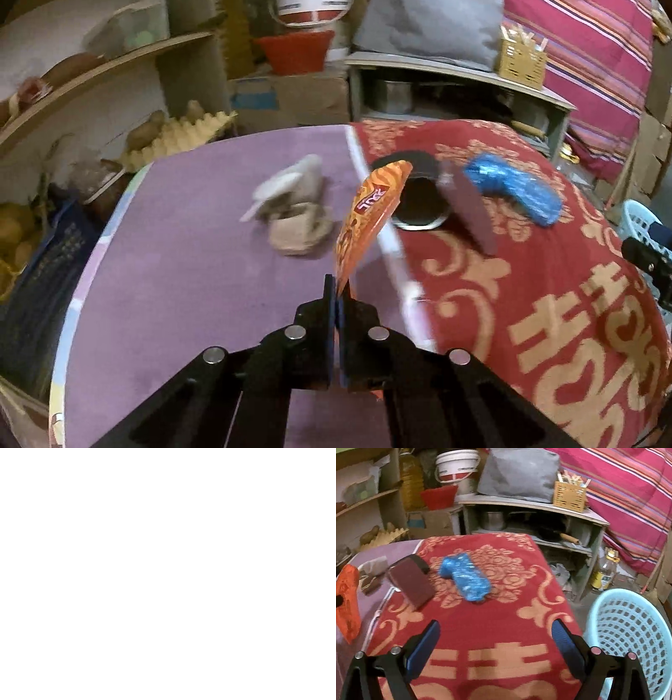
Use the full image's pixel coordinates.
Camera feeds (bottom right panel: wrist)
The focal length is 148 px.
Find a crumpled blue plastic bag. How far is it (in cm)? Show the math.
Pixel: (468, 577)
Edges: (456, 587), (475, 567)
Size in pixels = sqrt((475 - 456)**2 + (587 - 567)**2) = 28 px
Actual size ~ 4.8 cm
Distance from the camera = focal length * actual size / size in pixels = 148 * 4.8 / 28 = 25.4 cm
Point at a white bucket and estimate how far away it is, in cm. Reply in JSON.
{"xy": [457, 467], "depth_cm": 70.8}
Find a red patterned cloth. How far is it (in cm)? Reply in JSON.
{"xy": [495, 613], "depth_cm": 21.9}
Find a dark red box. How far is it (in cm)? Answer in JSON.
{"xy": [412, 584], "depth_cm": 22.1}
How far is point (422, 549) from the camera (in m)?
0.381
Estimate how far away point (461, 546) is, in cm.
39.1
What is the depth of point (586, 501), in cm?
65.9
